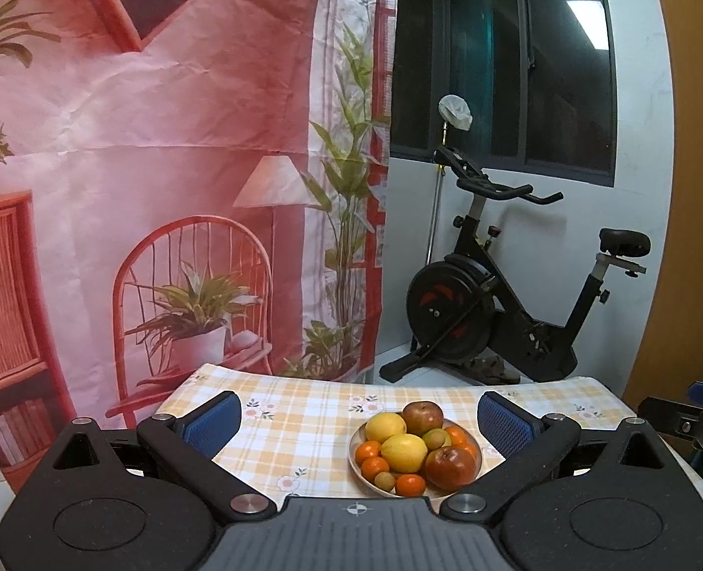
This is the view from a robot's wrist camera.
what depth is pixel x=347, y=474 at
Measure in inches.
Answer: Roughly 18.5 inches
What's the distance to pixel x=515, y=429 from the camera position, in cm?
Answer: Roughly 10.3 centimeters
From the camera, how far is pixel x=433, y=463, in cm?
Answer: Roughly 42.7 centimeters
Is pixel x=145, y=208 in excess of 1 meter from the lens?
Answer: No
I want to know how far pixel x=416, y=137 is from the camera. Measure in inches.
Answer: Roughly 75.1 inches
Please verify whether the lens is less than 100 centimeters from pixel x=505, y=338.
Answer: No
